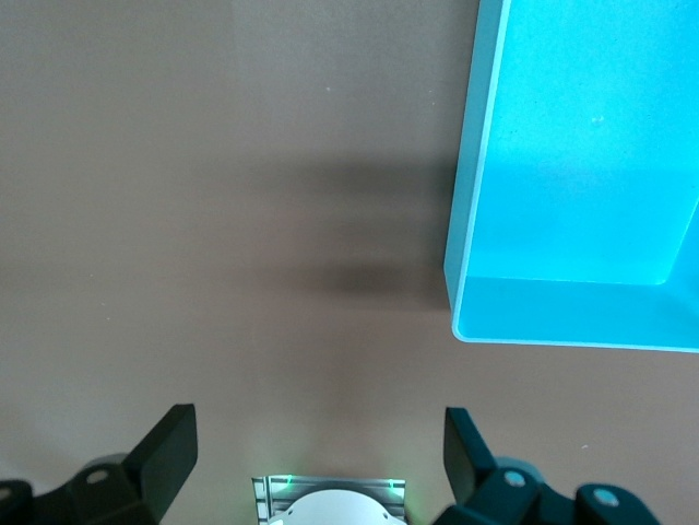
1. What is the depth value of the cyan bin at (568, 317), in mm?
The z-distance from the camera to the cyan bin at (568, 317) is 354 millimeters.
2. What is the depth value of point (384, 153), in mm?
The z-distance from the camera to point (384, 153) is 371 millimeters.
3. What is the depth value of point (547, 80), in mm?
The z-distance from the camera to point (547, 80) is 341 millimeters.
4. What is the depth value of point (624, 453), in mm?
The z-distance from the camera to point (624, 453) is 507 millimeters.
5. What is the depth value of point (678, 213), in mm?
The z-distance from the camera to point (678, 213) is 383 millimeters.
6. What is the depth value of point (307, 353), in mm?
The z-distance from the camera to point (307, 353) is 460 millimeters.
